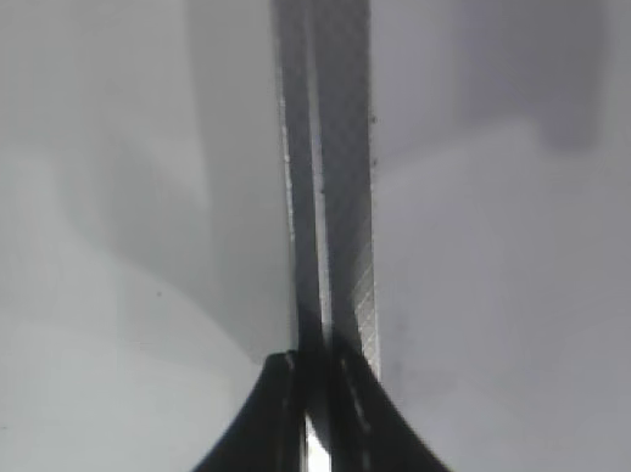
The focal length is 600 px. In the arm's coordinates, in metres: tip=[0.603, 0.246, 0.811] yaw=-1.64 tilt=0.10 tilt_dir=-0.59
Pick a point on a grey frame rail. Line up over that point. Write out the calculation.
Grey frame rail: pixel (330, 152)
Spot straight below the gripper: (316, 394)
Gap right in the image ≈ 0.001 m
Gap up in the image ≈ 0.052 m
Image right, in the arm's axes = (cos(yaw), sin(yaw)) = (cos(-1.64), sin(-1.64)) = (-0.069, -0.998)
Image up, in the arm's axes = (-sin(yaw), cos(yaw)) = (0.998, -0.069)
Move = gap right · image right + gap up · image up = 0.001 · (-0.069, -0.998) + 0.052 · (0.998, -0.069) = (0.052, -0.005) m
Goal = tip + move = (0.603, 0.246) + (0.052, -0.005) = (0.655, 0.241) m
Length of the move = √(0.052² + (-0.005)²) = 0.052 m
Lined up before the move (within 0.02 m)? 0.052 ≥ 0.02, so no
